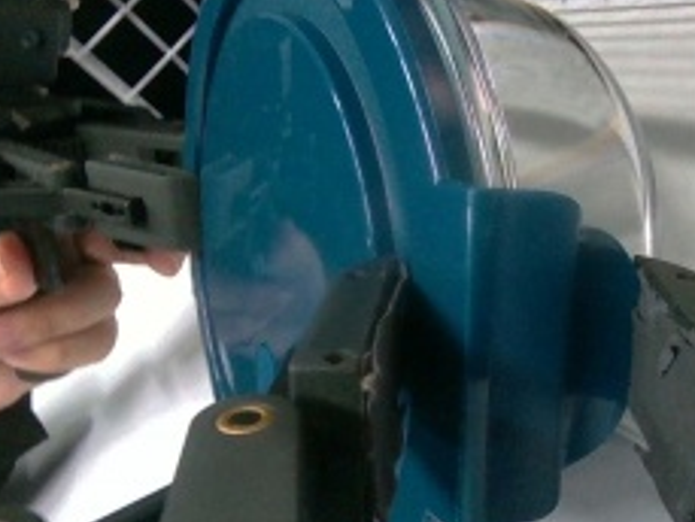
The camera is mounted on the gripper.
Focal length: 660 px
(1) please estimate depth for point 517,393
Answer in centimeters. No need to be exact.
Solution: Roughly 9 cm.
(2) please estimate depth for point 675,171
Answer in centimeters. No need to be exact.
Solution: Roughly 18 cm.
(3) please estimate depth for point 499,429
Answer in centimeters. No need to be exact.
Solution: Roughly 9 cm.
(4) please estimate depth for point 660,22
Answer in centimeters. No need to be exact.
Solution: Roughly 23 cm.
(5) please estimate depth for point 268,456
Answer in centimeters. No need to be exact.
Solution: Roughly 6 cm.
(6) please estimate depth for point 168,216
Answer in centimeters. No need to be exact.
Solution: Roughly 21 cm.
